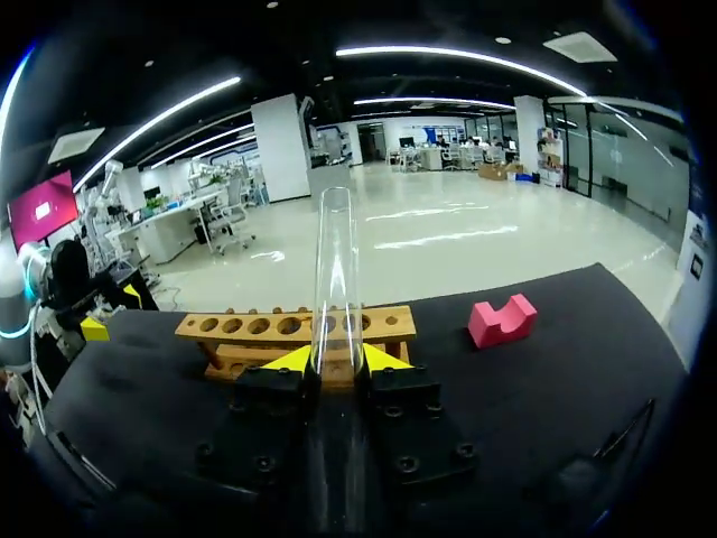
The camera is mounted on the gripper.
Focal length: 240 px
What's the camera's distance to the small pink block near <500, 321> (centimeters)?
21.5

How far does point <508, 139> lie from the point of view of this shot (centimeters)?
461.7

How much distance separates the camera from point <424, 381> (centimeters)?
7.2

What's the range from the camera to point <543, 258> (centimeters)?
175.8

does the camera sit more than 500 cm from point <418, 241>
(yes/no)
no

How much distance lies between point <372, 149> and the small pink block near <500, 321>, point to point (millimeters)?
6212

